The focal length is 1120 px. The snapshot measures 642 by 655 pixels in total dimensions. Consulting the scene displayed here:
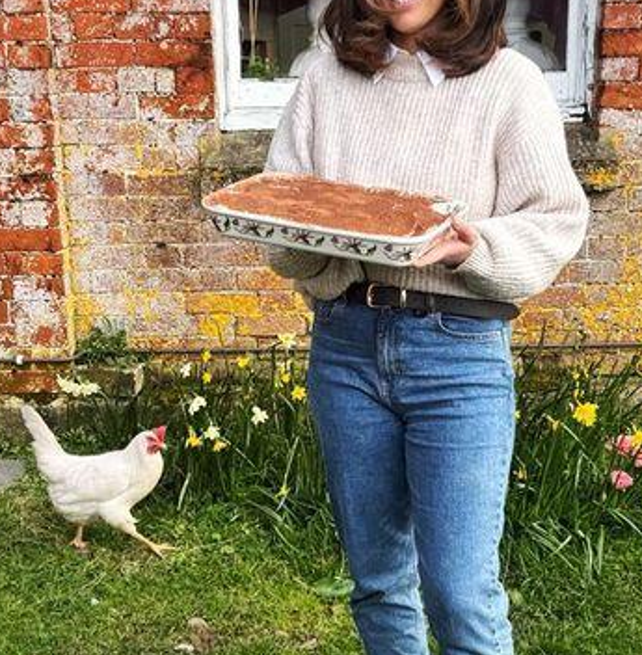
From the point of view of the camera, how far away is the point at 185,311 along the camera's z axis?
5.05m

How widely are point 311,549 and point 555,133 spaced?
2.16 metres

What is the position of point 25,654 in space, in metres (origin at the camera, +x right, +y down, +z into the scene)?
(-0.92, 1.01, 3.51)

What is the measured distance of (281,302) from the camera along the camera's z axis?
502 cm

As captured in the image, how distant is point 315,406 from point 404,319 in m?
0.34

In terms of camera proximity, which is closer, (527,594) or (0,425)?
(527,594)

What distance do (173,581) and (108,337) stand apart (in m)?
1.47

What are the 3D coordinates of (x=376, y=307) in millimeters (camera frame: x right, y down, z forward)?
(118, -42, 2377)

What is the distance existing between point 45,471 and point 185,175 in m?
1.52

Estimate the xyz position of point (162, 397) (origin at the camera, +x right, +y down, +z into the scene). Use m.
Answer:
(-0.70, 0.31, 4.97)

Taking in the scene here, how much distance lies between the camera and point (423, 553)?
2.45 metres

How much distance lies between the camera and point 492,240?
2219mm

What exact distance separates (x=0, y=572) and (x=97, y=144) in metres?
1.90

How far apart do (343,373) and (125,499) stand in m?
1.76

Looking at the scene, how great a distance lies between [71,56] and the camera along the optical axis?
15.6 feet

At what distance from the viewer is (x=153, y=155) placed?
15.9 ft

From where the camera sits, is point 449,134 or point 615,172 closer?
point 449,134

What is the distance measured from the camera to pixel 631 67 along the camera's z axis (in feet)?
15.4

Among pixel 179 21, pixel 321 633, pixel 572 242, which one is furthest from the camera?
pixel 179 21

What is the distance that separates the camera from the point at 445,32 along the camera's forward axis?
2.33 metres

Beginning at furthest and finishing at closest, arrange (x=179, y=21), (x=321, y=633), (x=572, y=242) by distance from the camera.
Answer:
1. (x=179, y=21)
2. (x=321, y=633)
3. (x=572, y=242)

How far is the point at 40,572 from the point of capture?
3.96m

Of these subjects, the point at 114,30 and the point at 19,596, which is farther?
the point at 114,30
